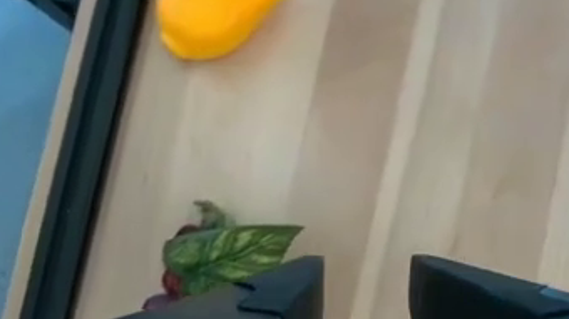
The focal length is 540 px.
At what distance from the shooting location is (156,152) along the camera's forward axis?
11.86 inches

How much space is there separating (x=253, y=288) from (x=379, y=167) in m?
0.22

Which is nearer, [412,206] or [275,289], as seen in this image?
[275,289]

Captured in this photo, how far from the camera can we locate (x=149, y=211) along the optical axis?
0.977ft

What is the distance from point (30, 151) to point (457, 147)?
102.7cm

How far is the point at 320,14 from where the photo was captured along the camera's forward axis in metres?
0.30

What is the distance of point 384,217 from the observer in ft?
0.95

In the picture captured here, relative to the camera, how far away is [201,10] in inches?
10.54

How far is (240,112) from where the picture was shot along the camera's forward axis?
301mm

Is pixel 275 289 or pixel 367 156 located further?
pixel 367 156

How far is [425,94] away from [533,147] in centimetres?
6.6

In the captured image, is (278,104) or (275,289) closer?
(275,289)

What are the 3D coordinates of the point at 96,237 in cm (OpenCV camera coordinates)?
(-10.1, 4.3, 29.7)

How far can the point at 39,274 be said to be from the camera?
0.28 meters

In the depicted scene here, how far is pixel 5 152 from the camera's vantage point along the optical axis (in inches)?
44.38

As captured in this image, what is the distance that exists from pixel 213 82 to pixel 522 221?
185 millimetres

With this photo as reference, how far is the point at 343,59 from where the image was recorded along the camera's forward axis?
0.30 m

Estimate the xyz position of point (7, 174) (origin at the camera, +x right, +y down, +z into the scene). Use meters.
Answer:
(-0.553, 0.031, 1.121)

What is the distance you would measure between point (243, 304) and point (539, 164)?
0.854 ft

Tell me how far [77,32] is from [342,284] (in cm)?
20.0

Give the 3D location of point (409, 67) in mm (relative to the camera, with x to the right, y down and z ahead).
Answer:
(69, -51, 298)
